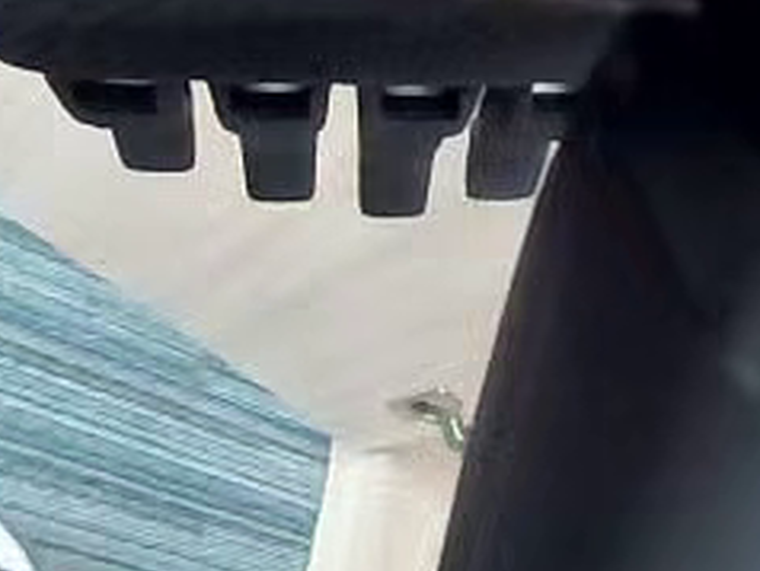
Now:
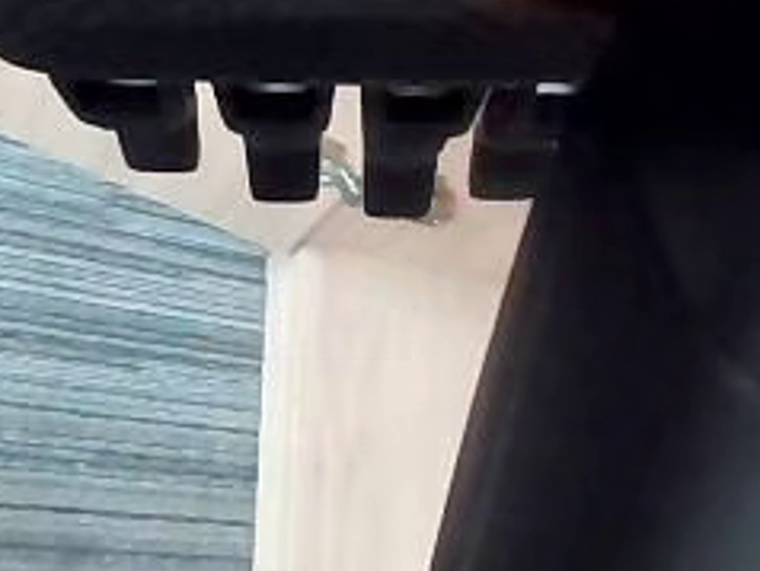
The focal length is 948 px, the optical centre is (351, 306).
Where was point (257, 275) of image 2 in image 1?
[321, 454]
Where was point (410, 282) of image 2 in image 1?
hidden
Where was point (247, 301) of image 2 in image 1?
[309, 479]
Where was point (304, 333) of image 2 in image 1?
[363, 532]
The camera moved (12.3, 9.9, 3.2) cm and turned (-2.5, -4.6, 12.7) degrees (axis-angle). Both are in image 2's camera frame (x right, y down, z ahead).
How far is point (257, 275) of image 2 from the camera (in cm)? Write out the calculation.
In image 1: (321, 454)
Lens distortion: small
Without the rotation = (321, 454) rotated by (2.5, 4.6, -12.7) degrees = (425, 407)
Parallax in x = 425 - 257 = 168 px
Pixels from centre = 425 - 351 = 74 px
Depth = (focal length × move right - pixels from centre × move ahead) / parallax = (948 × 12.3 - 74 × 3.2) / 168 = (11660.4 - 236.8) / 168 = 11423.6 / 168 = 68.0 cm
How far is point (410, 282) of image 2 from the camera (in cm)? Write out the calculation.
In image 1: hidden, so can't triangulate
Depth by eye ≈ 65.5 cm
